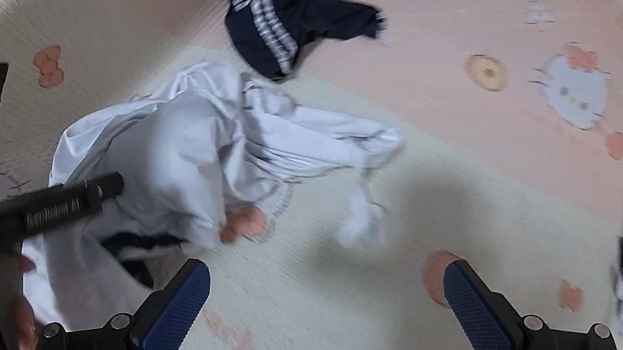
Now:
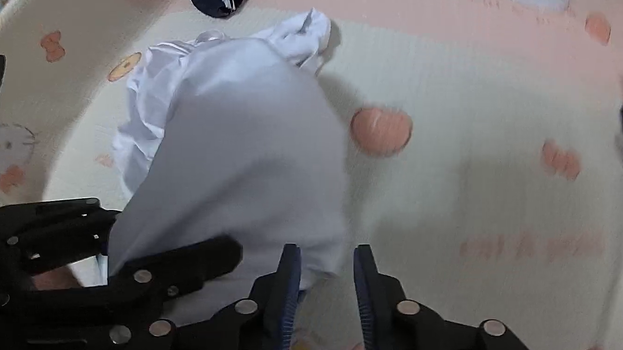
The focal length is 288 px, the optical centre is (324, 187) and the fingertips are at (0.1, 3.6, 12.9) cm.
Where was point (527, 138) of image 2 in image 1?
[551, 279]
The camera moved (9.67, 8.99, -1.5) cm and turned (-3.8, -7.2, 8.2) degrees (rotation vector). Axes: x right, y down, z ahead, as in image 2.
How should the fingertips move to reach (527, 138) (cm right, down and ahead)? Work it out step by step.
Match in image 1: (551, 279)
Lens distortion: too large to triangulate
Estimated depth ~ 19.9 cm
Right of the camera ~ 17.5 cm
Down from the camera ~ -4.2 cm
Offset = (right, down, depth) - fingertips = (17.5, -4.2, 19.9) - (0.1, 3.6, 12.9) = (17.4, -7.8, 7.0) cm
Between the fingers? no
